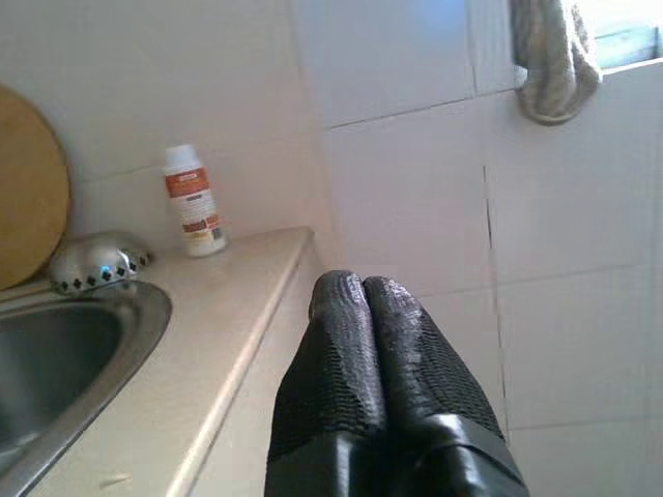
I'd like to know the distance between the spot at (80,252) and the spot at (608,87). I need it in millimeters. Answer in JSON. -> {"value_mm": 634}
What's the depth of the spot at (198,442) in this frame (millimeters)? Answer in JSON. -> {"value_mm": 193}
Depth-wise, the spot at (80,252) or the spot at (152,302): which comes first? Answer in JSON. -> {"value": "spot at (152,302)"}
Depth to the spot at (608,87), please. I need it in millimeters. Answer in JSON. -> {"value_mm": 454}
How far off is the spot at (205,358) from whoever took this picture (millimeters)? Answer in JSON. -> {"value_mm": 267}
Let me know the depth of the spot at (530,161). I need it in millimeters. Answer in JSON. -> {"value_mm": 490}
